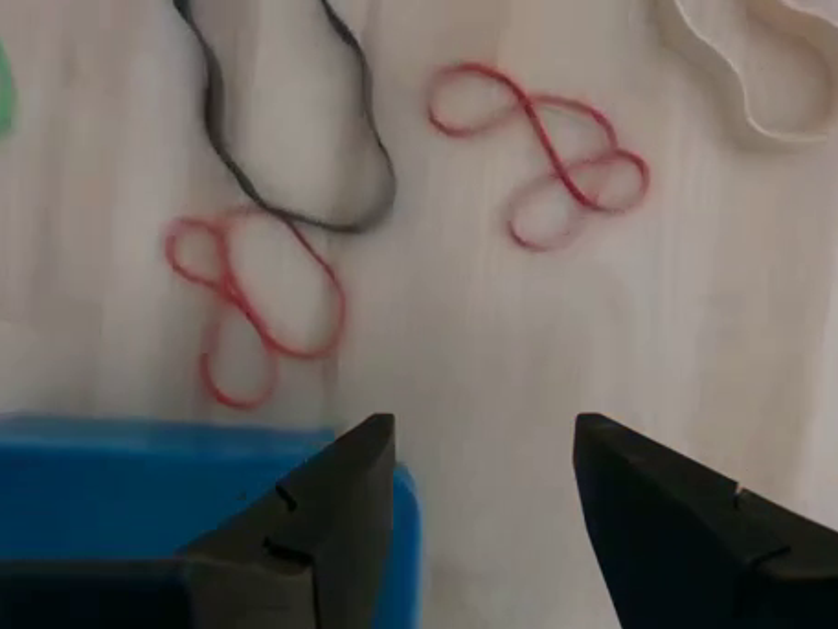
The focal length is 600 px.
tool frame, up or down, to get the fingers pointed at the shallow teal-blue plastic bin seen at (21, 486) You'd move down.
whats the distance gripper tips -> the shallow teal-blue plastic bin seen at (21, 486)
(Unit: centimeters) It's 21.7 cm.
